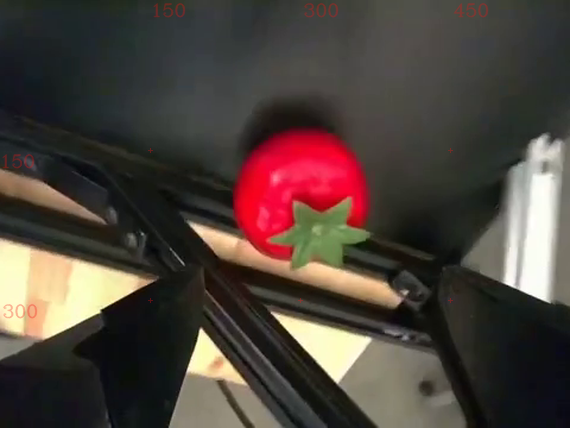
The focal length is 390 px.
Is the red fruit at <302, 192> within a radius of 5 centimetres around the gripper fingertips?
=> no
